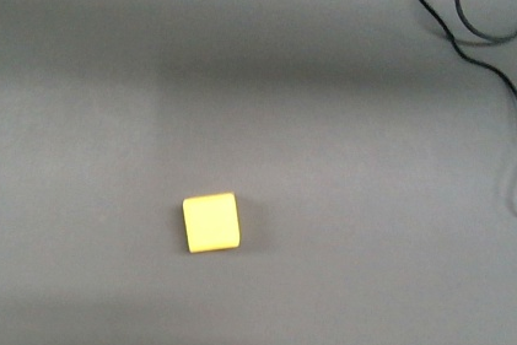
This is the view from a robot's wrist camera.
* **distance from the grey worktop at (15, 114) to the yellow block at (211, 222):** 24.7 cm
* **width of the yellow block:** 5.6 cm
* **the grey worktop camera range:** 51.0 cm
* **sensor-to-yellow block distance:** 46.9 cm
